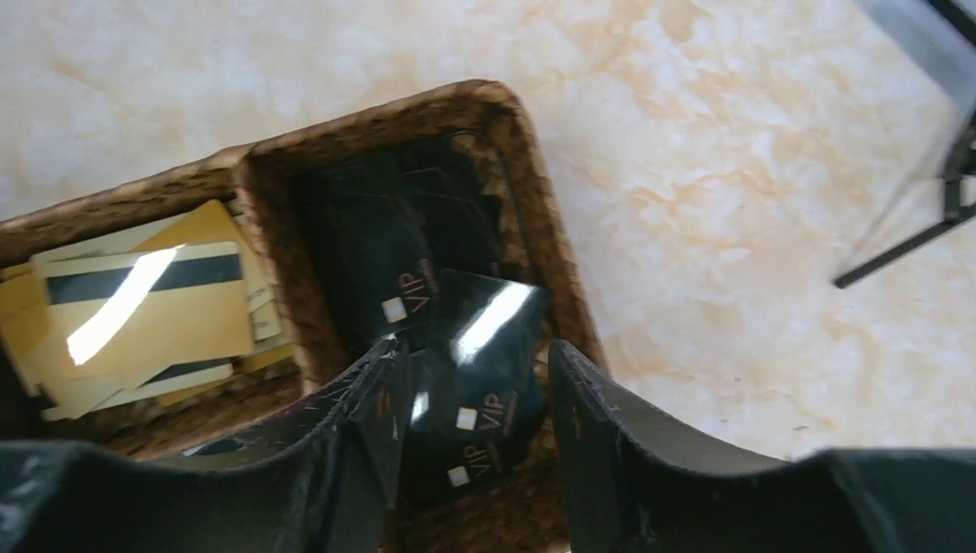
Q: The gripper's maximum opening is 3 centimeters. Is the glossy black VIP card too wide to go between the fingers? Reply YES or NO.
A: YES.
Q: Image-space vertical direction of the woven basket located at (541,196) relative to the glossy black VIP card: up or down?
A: Up.
